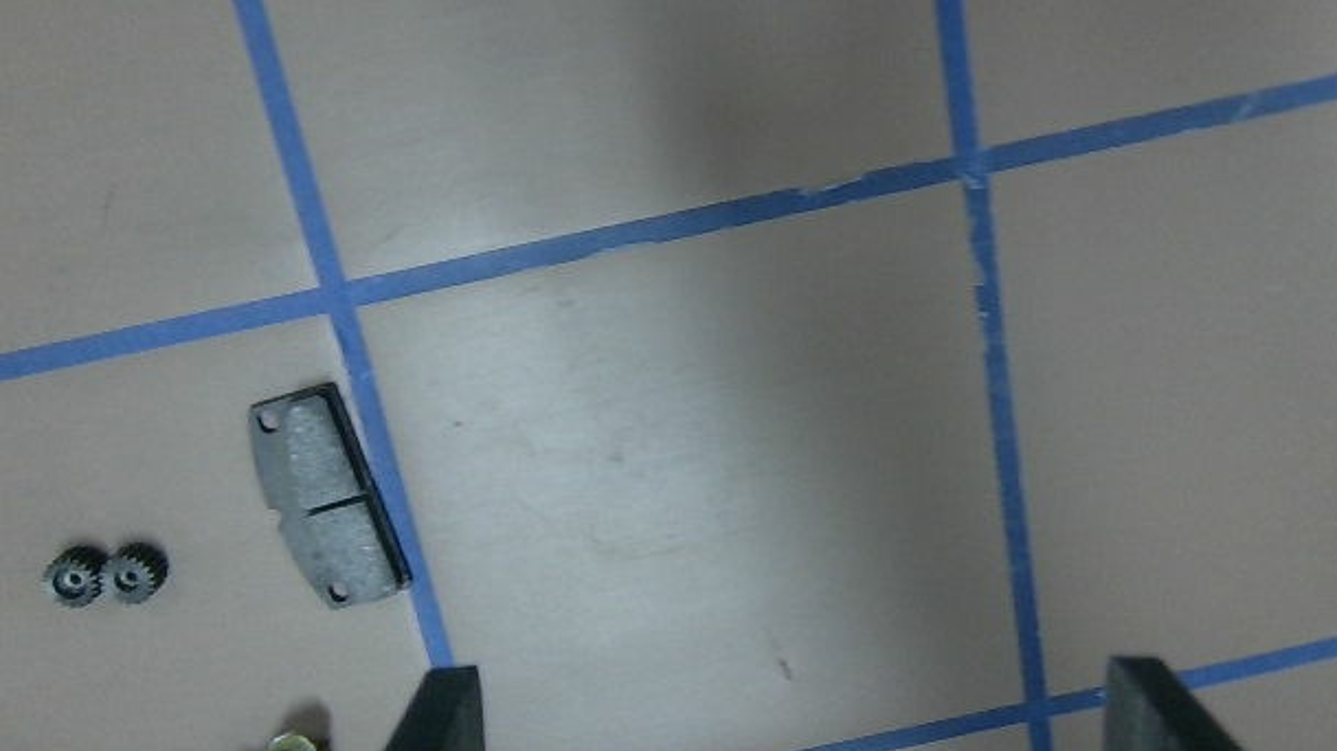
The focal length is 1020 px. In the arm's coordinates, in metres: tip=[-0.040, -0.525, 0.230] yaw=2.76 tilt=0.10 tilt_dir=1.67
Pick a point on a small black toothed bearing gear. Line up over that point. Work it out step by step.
Small black toothed bearing gear: at (139, 567)
Going straight down, the gripper lands at: (715, 343)
Offset right in the picture ≈ -0.225 m
Offset up in the picture ≈ -0.081 m
Picture right, in the arm's axes = (cos(yaw), sin(yaw)) = (cos(2.76), sin(2.76)) = (-0.928, 0.372)
Picture up, in the arm's axes = (-sin(yaw), cos(yaw)) = (-0.372, -0.928)
Move = offset right × picture right + offset up × picture up = -0.225 × (-0.928, 0.372) + (-0.081) × (-0.372, -0.928) = (0.239, -0.009) m
New position = tip + move = (-0.040, -0.525) + (0.239, -0.009) = (0.199, -0.534) m
Distance to move = √(0.239² + (-0.009)²) = 0.239 m
Lined up already (within 0.02 m)? 0.239 ≥ 0.02, so no
